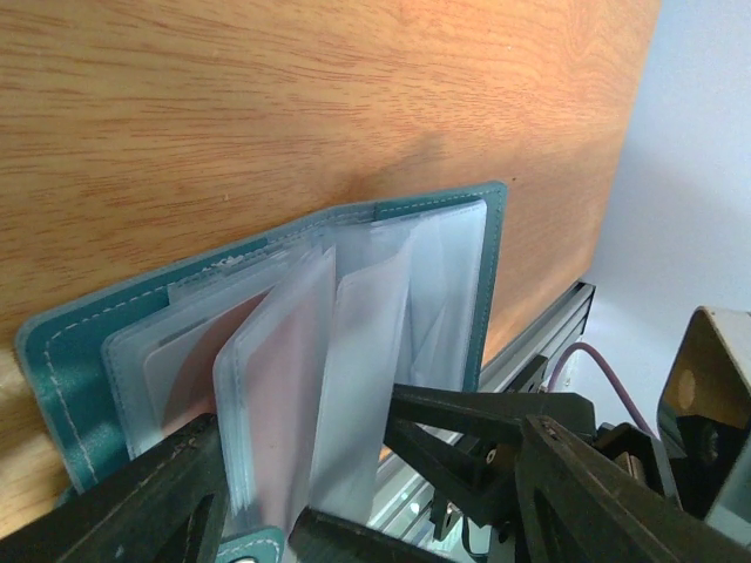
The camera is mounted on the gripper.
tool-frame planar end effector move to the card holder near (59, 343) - 60 mm to the left, then 23 mm up
